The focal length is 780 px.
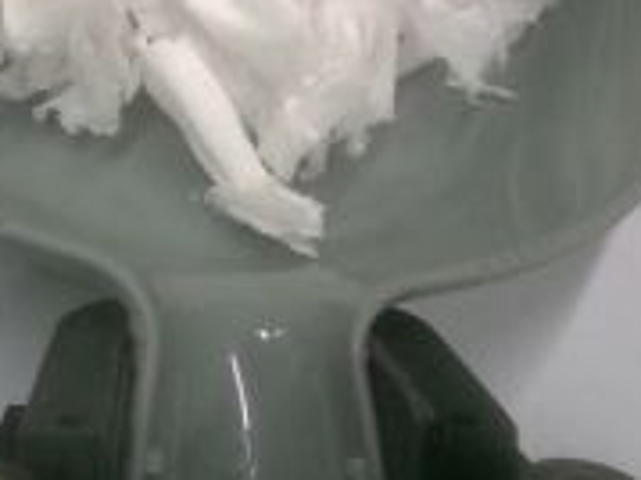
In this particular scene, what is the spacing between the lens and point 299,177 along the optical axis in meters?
0.133

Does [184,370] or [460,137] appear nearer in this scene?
[184,370]

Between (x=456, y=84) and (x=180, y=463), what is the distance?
0.349ft

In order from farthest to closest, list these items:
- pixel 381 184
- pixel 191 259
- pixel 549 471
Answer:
pixel 381 184
pixel 191 259
pixel 549 471

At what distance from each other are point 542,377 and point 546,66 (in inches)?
2.42

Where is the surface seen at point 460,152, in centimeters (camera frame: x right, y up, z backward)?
(2.4, 1.6, -15.2)

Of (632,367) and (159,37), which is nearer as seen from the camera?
(159,37)

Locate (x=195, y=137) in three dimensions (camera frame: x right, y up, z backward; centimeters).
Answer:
(-2.0, 1.6, -12.1)

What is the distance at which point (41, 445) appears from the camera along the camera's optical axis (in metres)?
0.065

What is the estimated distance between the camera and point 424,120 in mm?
155

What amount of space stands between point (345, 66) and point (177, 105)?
0.031 metres

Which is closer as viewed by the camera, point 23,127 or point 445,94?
point 23,127

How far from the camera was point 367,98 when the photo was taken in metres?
0.142

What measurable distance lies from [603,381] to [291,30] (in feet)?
0.274

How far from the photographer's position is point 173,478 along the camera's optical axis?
7.6 cm

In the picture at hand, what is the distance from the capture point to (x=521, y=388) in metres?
0.144

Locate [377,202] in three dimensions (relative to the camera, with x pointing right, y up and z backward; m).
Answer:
(0.009, 0.006, -0.137)

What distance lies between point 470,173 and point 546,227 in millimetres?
24

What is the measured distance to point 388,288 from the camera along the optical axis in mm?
100

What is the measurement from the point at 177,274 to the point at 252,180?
0.022 m

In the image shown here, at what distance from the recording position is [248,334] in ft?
0.298

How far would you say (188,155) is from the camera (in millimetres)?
124

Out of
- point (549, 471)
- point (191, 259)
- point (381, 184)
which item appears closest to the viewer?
point (549, 471)
